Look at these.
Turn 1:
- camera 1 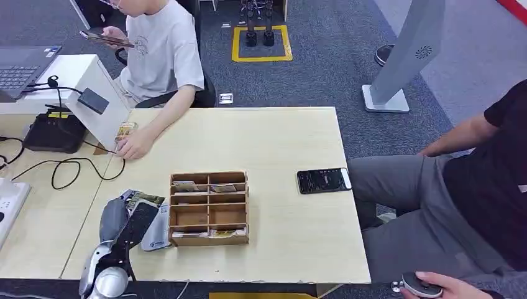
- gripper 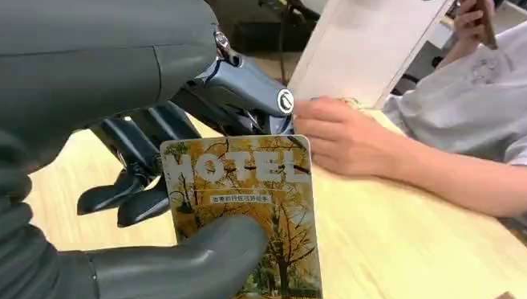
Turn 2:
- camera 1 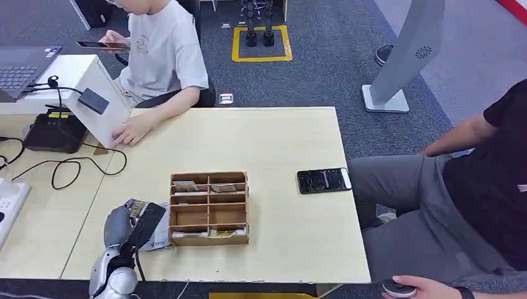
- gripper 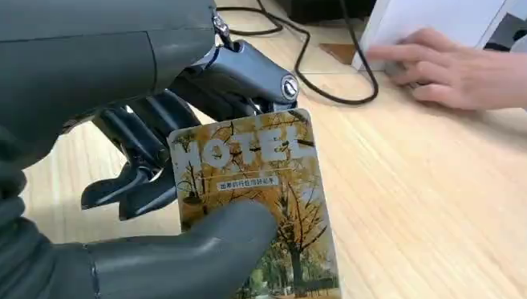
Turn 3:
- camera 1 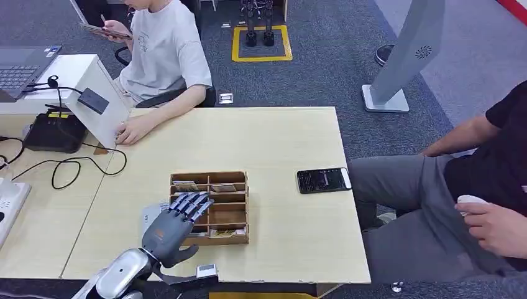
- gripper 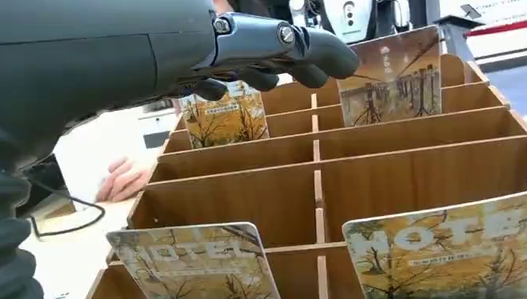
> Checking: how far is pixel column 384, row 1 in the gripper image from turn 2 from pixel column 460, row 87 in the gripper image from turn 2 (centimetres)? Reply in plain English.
The straight-line distance between pixel column 384, row 1 in the gripper image from turn 2 and pixel column 460, row 87 in the gripper image from turn 2 is 11.8 cm.
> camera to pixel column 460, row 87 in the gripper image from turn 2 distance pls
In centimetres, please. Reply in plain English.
The distance from the camera to pixel column 460, row 87 in the gripper image from turn 2 is 35.1 cm.
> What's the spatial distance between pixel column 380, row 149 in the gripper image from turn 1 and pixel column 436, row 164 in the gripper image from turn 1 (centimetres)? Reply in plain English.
Going straight from pixel column 380, row 149 in the gripper image from turn 1 to pixel column 436, row 164 in the gripper image from turn 1 covers 7.3 cm.
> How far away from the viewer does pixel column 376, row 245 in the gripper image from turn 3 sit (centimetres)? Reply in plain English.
The distance from the camera to pixel column 376, row 245 in the gripper image from turn 3 is 9.2 cm.
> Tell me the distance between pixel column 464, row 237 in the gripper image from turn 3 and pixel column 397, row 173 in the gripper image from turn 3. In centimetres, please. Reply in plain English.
Measured point to point, pixel column 464, row 237 in the gripper image from turn 3 and pixel column 397, row 173 in the gripper image from turn 3 are 8.3 cm apart.
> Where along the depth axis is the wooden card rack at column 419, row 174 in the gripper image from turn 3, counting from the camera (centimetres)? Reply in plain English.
In camera coordinates, the wooden card rack at column 419, row 174 in the gripper image from turn 3 has a depth of 16.7 cm.
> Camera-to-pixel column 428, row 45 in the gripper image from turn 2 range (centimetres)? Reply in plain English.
Pixel column 428, row 45 in the gripper image from turn 2 is at a depth of 37.4 cm.
